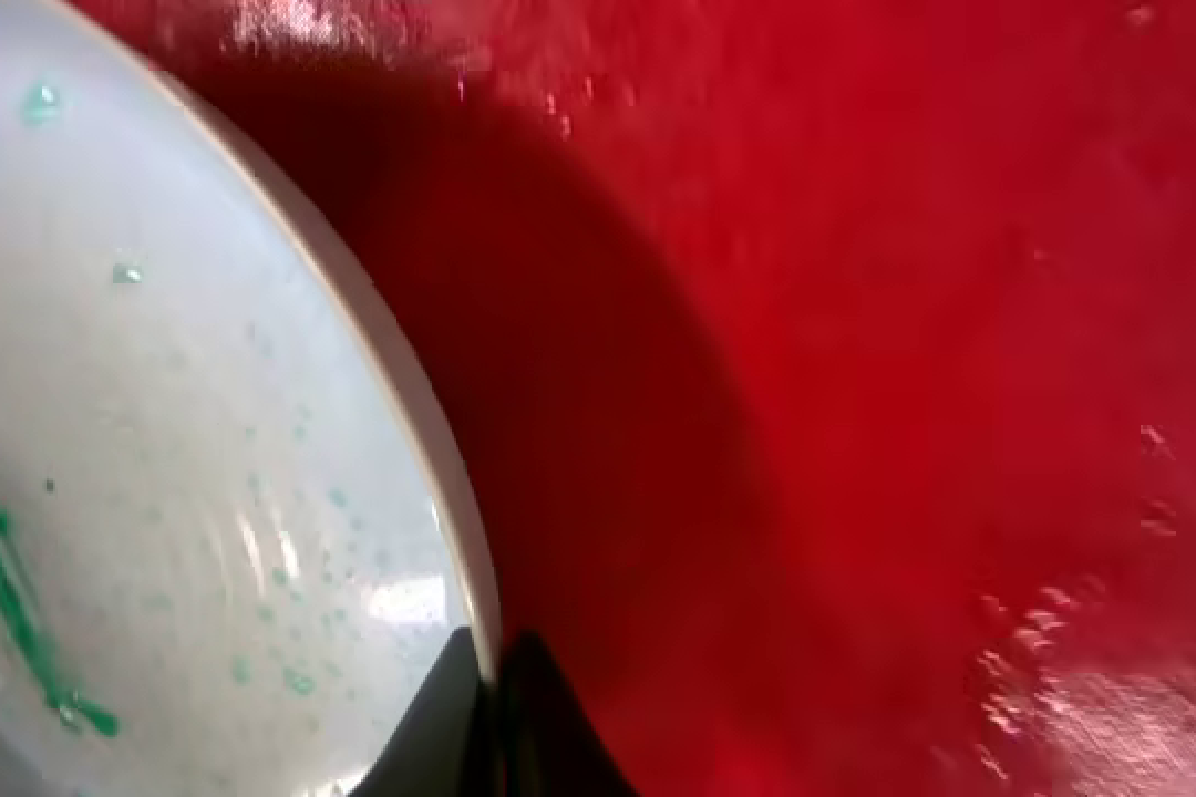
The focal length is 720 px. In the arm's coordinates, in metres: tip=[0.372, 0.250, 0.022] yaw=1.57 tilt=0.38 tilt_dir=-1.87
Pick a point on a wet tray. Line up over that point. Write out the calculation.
Wet tray: at (902, 333)
Spot straight below the gripper: (554, 559)
Gap right in the picture ≈ 0.044 m
Gap up in the picture ≈ 0.042 m
Picture right, in the arm's axes = (cos(yaw), sin(yaw)) = (cos(1.57), sin(1.57)) = (0.001, 1.000)
Picture up, in the arm's axes = (-sin(yaw), cos(yaw)) = (-1.000, 0.001)
Move = gap right × picture right + gap up × picture up = 0.044 × (0.001, 1.000) + 0.042 × (-1.000, 0.001) = (-0.042, 0.044) m
New position = tip + move = (0.372, 0.250) + (-0.042, 0.044) = (0.330, 0.294) m
Distance to move = √((-0.042)² + 0.044²) = 0.061 m
Lined up before the move (within 0.02 m)? 0.061 ≥ 0.02, so no
